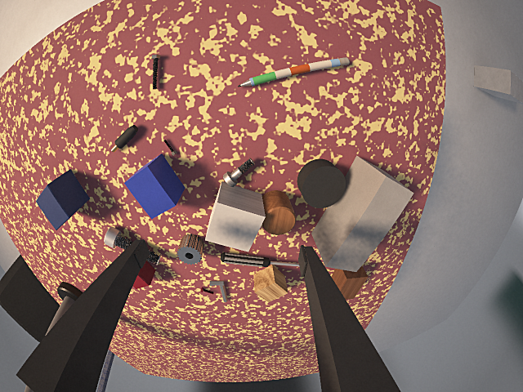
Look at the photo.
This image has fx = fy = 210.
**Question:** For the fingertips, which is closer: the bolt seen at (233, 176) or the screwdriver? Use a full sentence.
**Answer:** In the comparison of the bolt seen at (233, 176) and the screwdriver, the gripper's nearest is the bolt.

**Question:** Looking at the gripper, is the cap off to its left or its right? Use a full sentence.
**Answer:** The lateral correction needed for the cap is to the right.

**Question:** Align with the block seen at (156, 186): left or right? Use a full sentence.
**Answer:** The block seen at (156, 186) is positioned to the gripper's left.

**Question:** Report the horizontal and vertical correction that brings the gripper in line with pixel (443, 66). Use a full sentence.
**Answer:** The gripper is lined up with pixel (443, 66) once it moves 253 millimetres right and 163 millimetres up.

